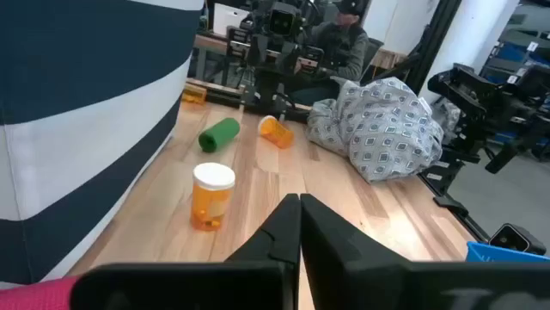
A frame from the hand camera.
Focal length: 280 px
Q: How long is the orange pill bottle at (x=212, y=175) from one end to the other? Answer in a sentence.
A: The object referred to as the orange pill bottle at (x=212, y=175) is roughly 3.1 inches long.
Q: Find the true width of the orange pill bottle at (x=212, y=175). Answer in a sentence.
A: The span of the orange pill bottle at (x=212, y=175) from edge to edge is 1.6 inches.
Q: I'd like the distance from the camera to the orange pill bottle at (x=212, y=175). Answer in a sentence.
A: Along the camera's viewing axis, the orange pill bottle at (x=212, y=175) is 12.2 inches out.
